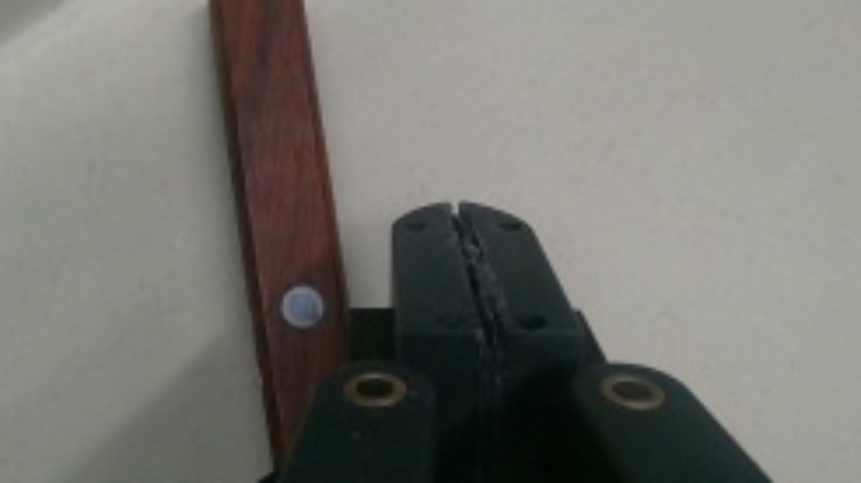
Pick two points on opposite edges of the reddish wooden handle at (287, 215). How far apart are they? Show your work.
Actual span ≈ 1.5 cm
Endpoints: (238, 223), (335, 209)
Apparent span = √((335 - 238)² + (223 - 209)²) = 98 px
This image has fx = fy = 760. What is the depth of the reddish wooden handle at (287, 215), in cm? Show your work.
Depth = focal length · actual span / apparent span = 760 · 1.5 / 98 = 11.6 cm
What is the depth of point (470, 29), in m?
0.15
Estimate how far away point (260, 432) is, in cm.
11.2
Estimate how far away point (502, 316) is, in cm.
7.9
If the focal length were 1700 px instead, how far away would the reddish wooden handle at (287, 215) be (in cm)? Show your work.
Depth = focal length · actual span / apparent span = 1700 · 1.5 / 98 = 26.0 cm
